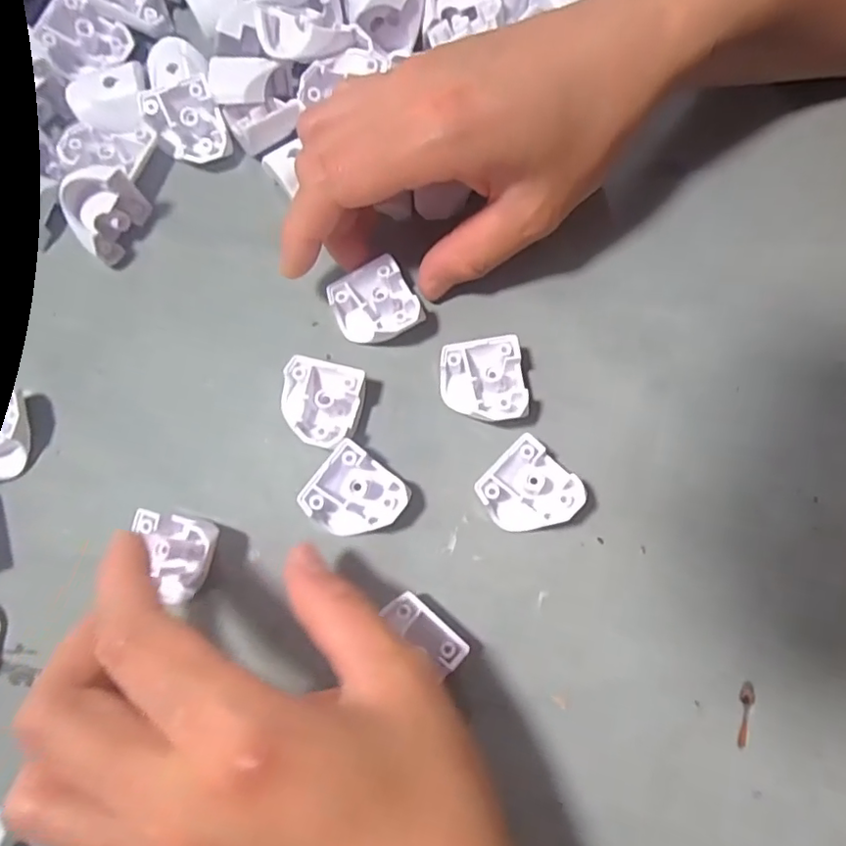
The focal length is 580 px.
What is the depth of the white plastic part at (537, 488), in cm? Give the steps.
Edge pixels: (500, 456), (567, 522)
Actual size ≈ 3.5 cm
Size in the image = √((567 - 500)² + (522 - 456)²) = 94 px
Depth = focal length × actual size / size in the image = 580 × 3.5 / 94 = 21.6 cm
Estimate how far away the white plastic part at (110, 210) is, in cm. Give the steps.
Edge pixels: (60, 182), (126, 253)
Actual size ≈ 3.8 cm
Size in the image = √((126 - 60)² + (253 - 182)²) = 97 px
Depth = focal length × actual size / size in the image = 580 × 3.8 / 97 = 22.7 cm
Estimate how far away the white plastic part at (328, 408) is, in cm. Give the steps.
Edge pixels: (323, 360), (323, 449)
Actual size ≈ 3.4 cm
Size in the image = 449 - 360 = 89 px
Depth = focal length × actual size / size in the image = 580 × 3.4 / 89 = 22.2 cm
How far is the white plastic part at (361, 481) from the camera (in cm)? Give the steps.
Edge pixels: (320, 466), (393, 524)
Actual size ≈ 3.4 cm
Size in the image = √((393 - 320)² + (524 - 466)²) = 93 px
Depth = focal length × actual size / size in the image = 580 × 3.4 / 93 = 21.2 cm
